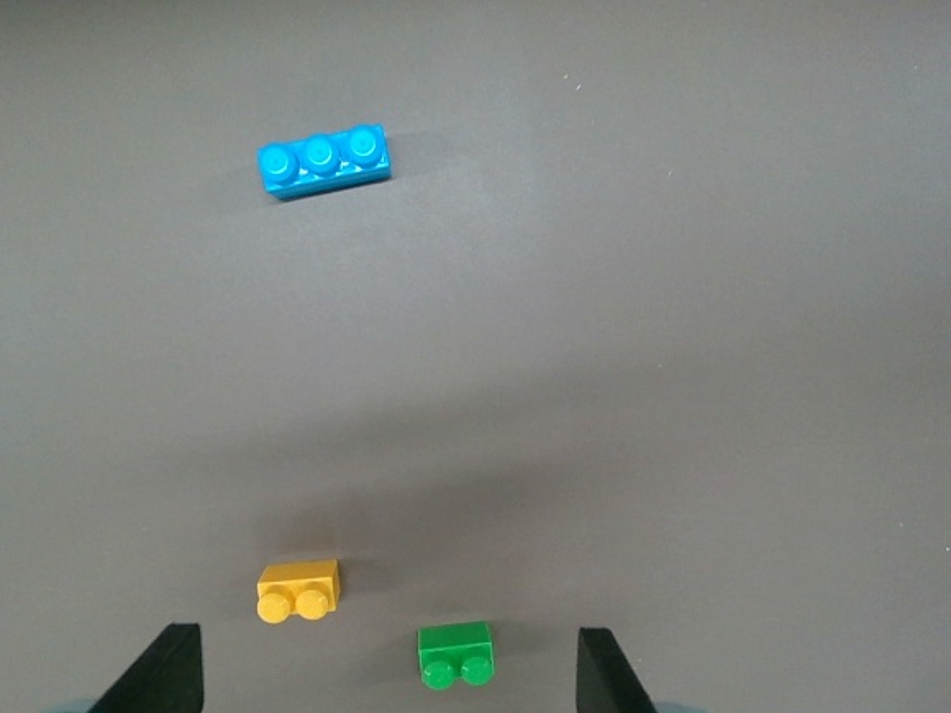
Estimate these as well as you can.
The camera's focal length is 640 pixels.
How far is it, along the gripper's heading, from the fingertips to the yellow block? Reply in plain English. In the pointing direction, the distance still to close between the jaws and the yellow block is 34.7 cm.
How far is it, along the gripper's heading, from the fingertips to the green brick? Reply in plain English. In the pointing direction, the distance still to close between the jaws and the green brick is 36.3 cm.
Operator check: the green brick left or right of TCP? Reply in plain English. In the photo, the green brick is found to the right of the gripper.
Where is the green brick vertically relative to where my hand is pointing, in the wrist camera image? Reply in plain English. Measured in the wrist cam image, the green brick's vertical distance from the end effector's aim line is 18.5 cm down.
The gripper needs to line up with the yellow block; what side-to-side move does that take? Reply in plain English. I need to move sideways to line up with the yellow block, and the move is 9.5 cm left.
